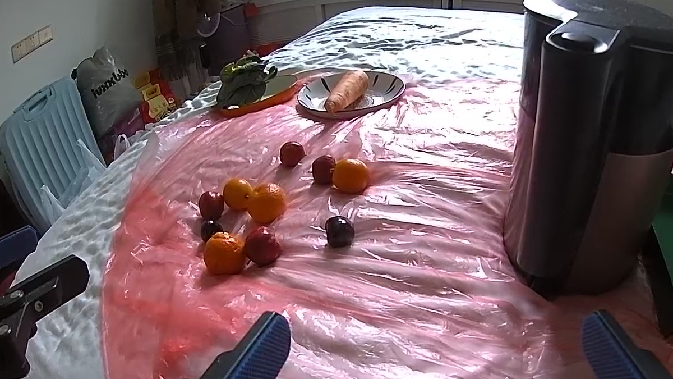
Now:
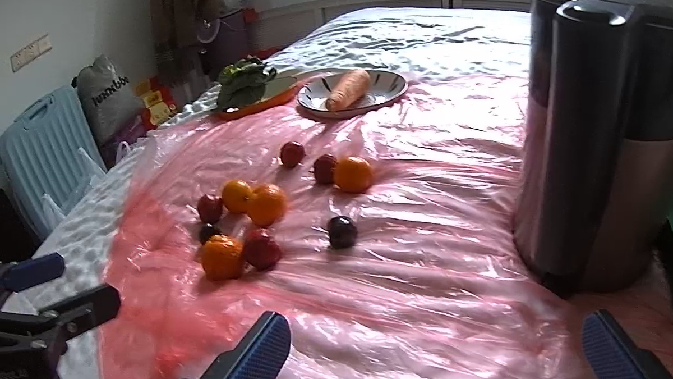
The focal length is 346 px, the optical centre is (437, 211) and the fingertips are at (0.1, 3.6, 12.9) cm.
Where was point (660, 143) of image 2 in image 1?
[644, 157]
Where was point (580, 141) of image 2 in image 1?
[564, 154]
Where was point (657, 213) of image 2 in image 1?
[641, 221]
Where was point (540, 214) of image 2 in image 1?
[526, 221]
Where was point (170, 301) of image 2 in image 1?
[174, 294]
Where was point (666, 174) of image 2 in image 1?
[650, 185]
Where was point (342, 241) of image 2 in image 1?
[340, 240]
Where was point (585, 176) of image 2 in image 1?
[569, 186]
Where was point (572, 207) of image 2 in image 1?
[557, 214]
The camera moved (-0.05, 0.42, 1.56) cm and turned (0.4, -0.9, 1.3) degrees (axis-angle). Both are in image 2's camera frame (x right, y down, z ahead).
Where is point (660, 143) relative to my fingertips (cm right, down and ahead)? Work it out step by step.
In image 1: (644, 157)
Lens distortion: too large to triangulate
Depth ~ 17.8 cm
Right of the camera ~ 13.8 cm
Down from the camera ~ -4.2 cm
Offset = (right, down, depth) - fingertips = (13.8, -4.2, 17.8) - (0.1, 3.6, 12.9) = (13.7, -7.8, 4.9) cm
Between the fingers? no
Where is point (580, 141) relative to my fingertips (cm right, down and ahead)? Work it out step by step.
In image 1: (564, 154)
Lens distortion: too large to triangulate
Depth ~ 13.8 cm
Right of the camera ~ 6.2 cm
Down from the camera ~ -3.0 cm
Offset = (right, down, depth) - fingertips = (6.2, -3.0, 13.8) - (0.1, 3.6, 12.9) = (6.1, -6.6, 0.9) cm
Between the fingers? no
